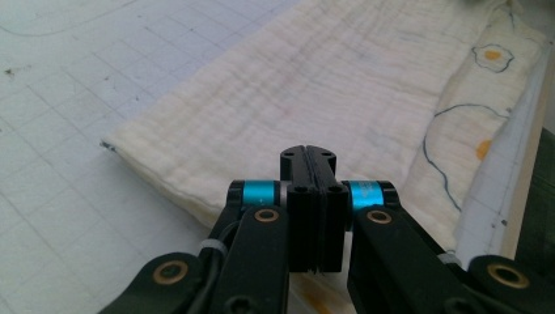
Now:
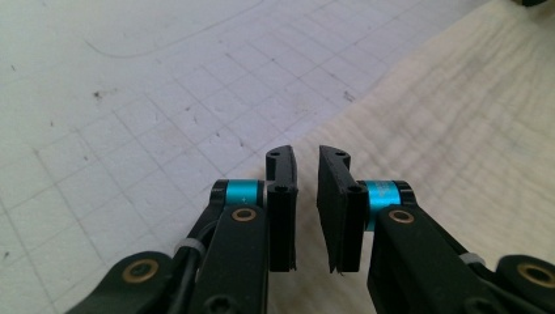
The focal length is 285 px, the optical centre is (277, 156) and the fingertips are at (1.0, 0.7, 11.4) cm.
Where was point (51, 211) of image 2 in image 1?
out of view
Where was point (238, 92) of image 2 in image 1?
[157, 60]
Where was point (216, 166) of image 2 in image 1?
[136, 126]
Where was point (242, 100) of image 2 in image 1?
[161, 67]
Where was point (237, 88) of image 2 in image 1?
[156, 57]
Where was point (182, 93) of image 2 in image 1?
[100, 65]
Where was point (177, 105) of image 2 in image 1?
[95, 76]
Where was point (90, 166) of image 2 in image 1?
[6, 137]
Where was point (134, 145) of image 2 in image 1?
[51, 115]
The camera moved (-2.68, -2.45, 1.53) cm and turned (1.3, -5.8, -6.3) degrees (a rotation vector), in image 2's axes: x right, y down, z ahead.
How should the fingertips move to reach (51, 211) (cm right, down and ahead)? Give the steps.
In image 1: out of view, so can't triangulate
Estimated depth ≈ 12.0 cm
Right of the camera = (x − centre x) × depth ÷ focal length = (51 − 277) × 12.0 ÷ 285 = -9.5 cm
Down from the camera = (y − centre y) × depth ÷ focal length = (211 − 156) × 12.0 ÷ 285 = 2.3 cm
From the fingertips = (right, down, depth) − fingertips = (-9.5, 2.3, 12.0) − (1.0, 0.7, 11.4) = (-10.5, 1.6, 0.6) cm
Between the fingers? no
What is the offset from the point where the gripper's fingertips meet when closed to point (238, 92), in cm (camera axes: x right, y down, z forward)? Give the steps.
In image 1: (157, 60)
Lens distortion: small
Without the rotation = (157, 60) rotated by (-1.3, 5.8, 6.3) degrees = (201, 60)
Disparity in x = 201 − 238 = -37 px
Pixels from centre = 201 − 277 = -76 px
Depth = (focal length × move right − pixels from centre × move ahead) ÷ disparity = (285 × (-2.68) − (-76) × 1.53) ÷ (-37) = (-763.8 − (-116.28)) ÷ (-37) = -647.52 ÷ (-37) = 17.5 cm
Right of the camera = (x − centre x) × depth ÷ focal length = (238 − 277) × 17.5 ÷ 285 = -2.4 cm
Down from the camera = (y − centre y) × depth ÷ focal length = (92 − 156) × 17.5 ÷ 285 = -3.9 cm
From the fingertips = (right, down, depth) − fingertips = (-2.4, -3.9, 17.5) − (1.0, 0.7, 11.4) = (-3.4, -4.6, 6.1) cm
Between the fingers? no
